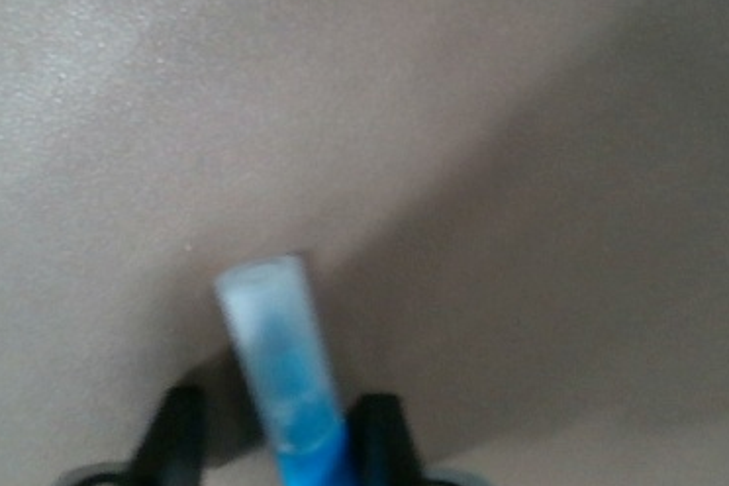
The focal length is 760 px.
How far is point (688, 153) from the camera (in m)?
0.14
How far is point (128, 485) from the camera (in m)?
0.12
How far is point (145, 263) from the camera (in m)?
0.15
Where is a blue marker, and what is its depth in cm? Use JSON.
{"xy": [265, 298], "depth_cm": 14.3}
